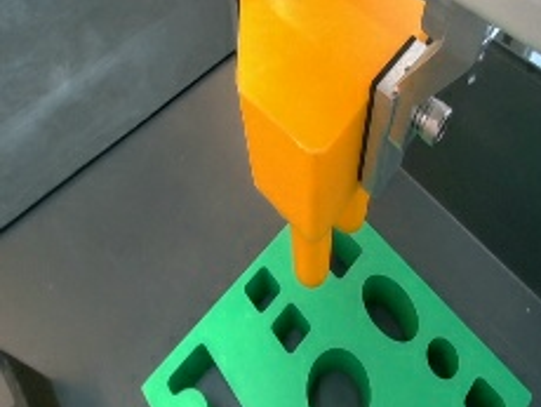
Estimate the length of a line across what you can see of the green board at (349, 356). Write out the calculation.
Real size ~ 28.0 cm
Opposite edges: (170, 356), (495, 356)
Size in the image = 495 - 170 = 325 px
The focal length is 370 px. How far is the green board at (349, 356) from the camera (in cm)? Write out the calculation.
Distance from the camera = focal length * real size / size in the image = 370 * 28.0 / 325 = 31.9 cm
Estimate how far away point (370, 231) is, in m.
0.368
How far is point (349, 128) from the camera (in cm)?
11.0
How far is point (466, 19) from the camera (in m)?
0.091
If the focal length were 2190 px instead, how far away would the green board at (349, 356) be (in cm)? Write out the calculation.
Distance from the camera = focal length * real size / size in the image = 2190 * 28.0 / 325 = 188.7 cm
